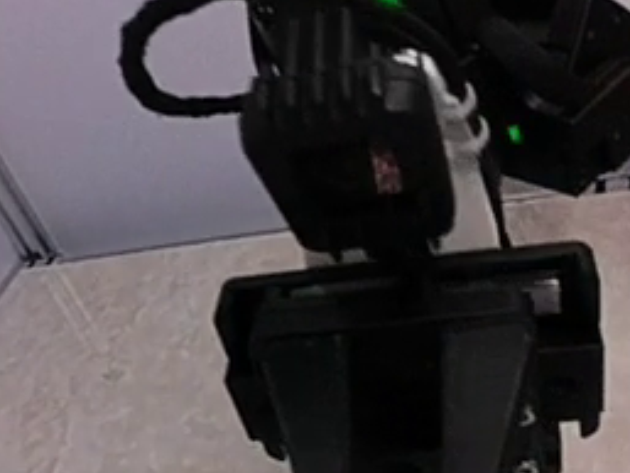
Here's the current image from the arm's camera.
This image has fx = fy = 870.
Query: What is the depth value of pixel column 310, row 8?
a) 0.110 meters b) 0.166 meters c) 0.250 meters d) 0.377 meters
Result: b
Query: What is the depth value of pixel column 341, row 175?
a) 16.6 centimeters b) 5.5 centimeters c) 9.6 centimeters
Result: a
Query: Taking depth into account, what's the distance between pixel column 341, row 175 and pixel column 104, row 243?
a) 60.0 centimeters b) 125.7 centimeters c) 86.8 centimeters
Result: c
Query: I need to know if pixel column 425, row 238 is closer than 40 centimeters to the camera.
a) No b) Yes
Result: b
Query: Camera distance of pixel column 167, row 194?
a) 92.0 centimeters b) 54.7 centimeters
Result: a
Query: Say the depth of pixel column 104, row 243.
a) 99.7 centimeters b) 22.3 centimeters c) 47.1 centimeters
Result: a
